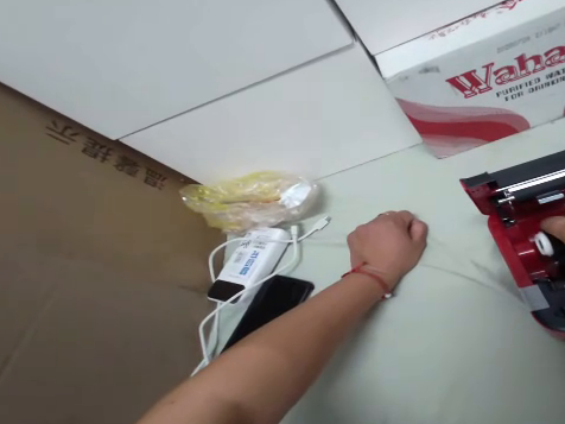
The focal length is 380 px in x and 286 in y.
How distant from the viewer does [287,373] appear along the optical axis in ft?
0.991

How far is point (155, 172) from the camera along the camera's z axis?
621mm

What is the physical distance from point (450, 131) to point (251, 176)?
1.001 ft

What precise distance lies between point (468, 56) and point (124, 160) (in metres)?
0.468

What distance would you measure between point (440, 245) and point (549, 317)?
19.5 centimetres

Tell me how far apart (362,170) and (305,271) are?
0.219 m

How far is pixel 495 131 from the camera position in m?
0.450

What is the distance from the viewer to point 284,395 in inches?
11.88

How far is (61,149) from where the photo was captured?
1.722ft

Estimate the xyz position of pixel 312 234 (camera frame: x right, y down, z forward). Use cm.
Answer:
(4.4, 4.4, 56.7)

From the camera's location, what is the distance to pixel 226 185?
622 millimetres

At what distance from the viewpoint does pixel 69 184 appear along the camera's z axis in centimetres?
51.6

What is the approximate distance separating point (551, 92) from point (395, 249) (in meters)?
0.322

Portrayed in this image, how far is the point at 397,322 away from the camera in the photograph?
1.314 ft

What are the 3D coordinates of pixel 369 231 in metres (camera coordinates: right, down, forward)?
(0.101, 0.031, 0.443)

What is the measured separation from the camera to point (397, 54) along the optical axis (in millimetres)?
402

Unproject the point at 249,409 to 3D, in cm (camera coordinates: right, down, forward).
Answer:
(-2.0, 17.8, 28.1)
